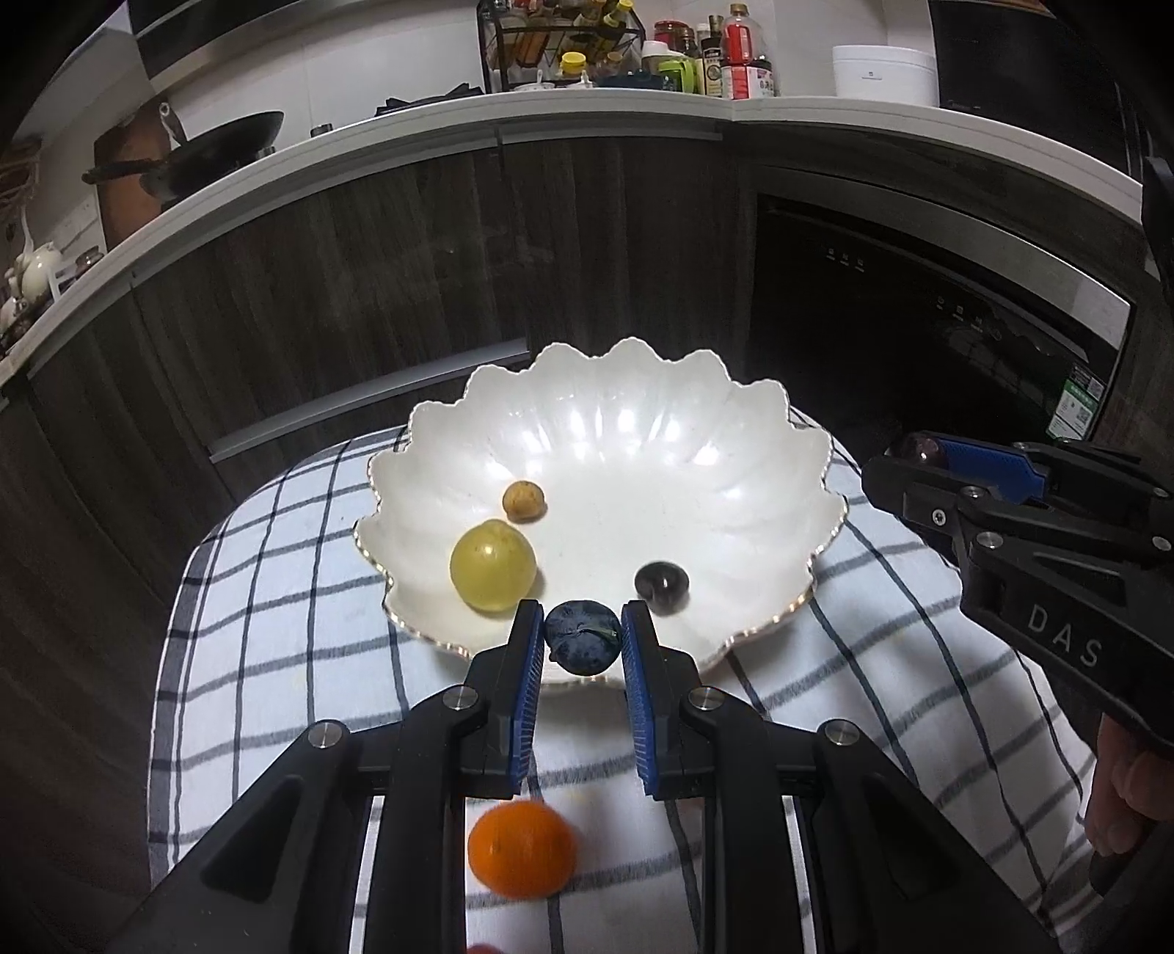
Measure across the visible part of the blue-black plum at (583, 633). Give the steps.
Physical size ~ 2.1 cm
Opposite edges: (582, 600), (586, 676)
Apparent size = sqrt((586 - 582)**2 + (676 - 600)**2) = 76 px
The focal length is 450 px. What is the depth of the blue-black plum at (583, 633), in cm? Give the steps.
Depth = focal length * physical size / apparent size = 450 * 2.1 / 76 = 12.4 cm
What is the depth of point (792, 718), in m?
0.191
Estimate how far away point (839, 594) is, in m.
0.237
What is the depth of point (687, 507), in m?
0.303
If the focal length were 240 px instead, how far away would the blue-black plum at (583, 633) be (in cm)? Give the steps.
Depth = focal length * physical size / apparent size = 240 * 2.1 / 76 = 6.6 cm
